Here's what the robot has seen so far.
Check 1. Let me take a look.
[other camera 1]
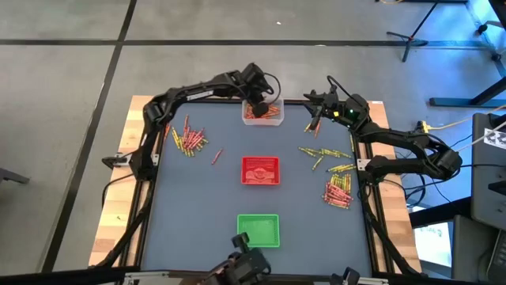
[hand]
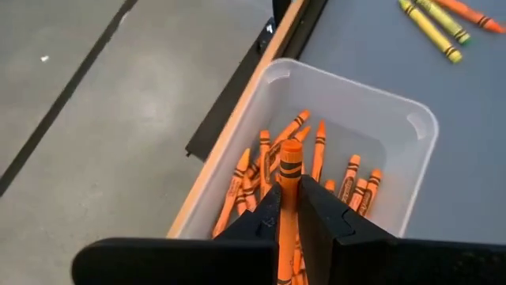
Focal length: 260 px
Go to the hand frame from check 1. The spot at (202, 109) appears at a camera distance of 1.21 m.
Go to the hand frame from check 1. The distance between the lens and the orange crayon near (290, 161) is 0.10 m.
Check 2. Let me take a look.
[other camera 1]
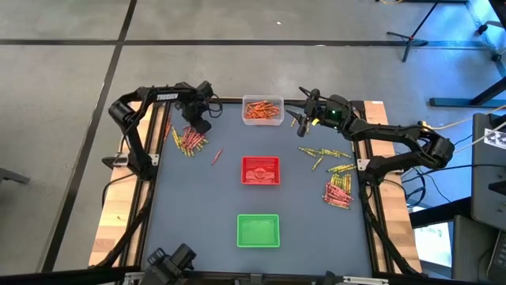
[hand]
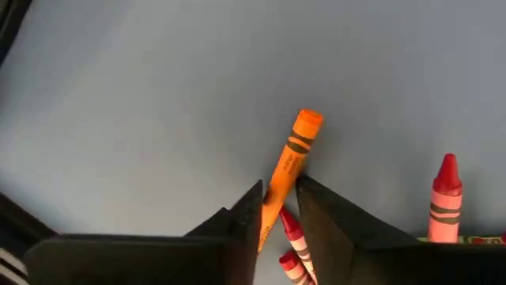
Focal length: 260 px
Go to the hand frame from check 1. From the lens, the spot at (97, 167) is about 1.18 m away.
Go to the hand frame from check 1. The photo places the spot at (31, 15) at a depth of 1.54 m.
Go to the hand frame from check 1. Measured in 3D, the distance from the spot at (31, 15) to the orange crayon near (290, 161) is 2.14 m.
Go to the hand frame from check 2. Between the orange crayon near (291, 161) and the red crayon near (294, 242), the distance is 0.04 m.
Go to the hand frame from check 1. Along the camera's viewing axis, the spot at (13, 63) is 1.44 m out.
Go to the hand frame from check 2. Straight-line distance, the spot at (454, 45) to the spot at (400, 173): 0.04 m.
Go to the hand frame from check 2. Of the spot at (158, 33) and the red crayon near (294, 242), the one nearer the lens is the spot at (158, 33).
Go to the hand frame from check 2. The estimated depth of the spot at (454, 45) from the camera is 0.08 m.
